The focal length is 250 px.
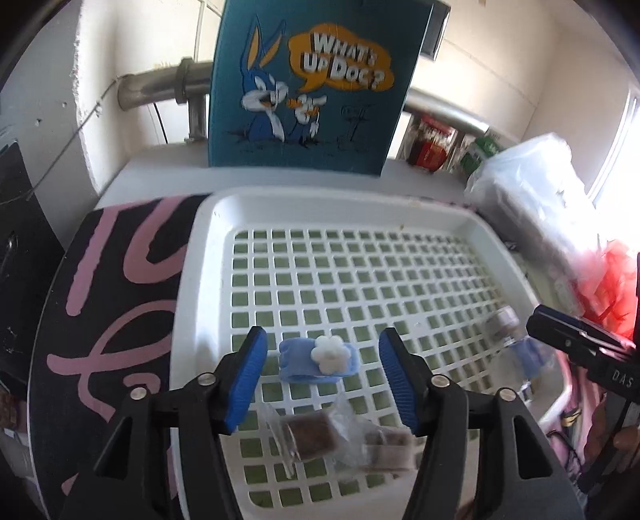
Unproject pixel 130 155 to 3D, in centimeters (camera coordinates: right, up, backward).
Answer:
(-32.1, 19.1, -28.8)

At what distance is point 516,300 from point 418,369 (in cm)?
21.4

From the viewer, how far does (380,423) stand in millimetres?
120

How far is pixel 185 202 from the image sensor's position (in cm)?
21.3

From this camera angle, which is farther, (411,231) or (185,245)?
(411,231)

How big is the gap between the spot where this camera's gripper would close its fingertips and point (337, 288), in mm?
55

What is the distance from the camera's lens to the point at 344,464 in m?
0.100

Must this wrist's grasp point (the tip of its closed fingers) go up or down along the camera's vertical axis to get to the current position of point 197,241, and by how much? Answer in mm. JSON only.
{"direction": "up", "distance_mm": 53}

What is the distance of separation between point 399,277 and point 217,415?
0.172 metres

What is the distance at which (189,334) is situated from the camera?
0.358ft

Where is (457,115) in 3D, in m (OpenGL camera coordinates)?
(0.284, 0.319, -0.382)

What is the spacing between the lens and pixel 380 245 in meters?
0.220

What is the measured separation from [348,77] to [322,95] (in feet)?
0.142

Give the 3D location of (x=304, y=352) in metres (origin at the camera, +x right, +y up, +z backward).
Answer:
(-0.008, -0.042, -0.119)

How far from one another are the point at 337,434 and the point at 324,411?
0.54 inches

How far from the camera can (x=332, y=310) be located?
167 millimetres

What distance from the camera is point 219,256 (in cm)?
16.9

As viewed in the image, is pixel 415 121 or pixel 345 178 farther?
pixel 415 121

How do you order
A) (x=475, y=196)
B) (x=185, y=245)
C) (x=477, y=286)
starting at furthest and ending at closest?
(x=475, y=196) → (x=477, y=286) → (x=185, y=245)

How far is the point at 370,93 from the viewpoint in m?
0.263

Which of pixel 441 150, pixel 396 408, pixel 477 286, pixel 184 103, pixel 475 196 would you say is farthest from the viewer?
pixel 441 150

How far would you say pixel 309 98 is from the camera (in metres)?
0.260

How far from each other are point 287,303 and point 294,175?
7.97 inches

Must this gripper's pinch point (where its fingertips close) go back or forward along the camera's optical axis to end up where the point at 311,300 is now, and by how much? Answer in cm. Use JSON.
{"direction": "forward", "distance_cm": 3.8}

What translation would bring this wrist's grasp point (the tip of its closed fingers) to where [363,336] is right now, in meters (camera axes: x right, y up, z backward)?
(0.028, -0.010, -0.028)

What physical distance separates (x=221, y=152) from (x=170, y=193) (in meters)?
0.088
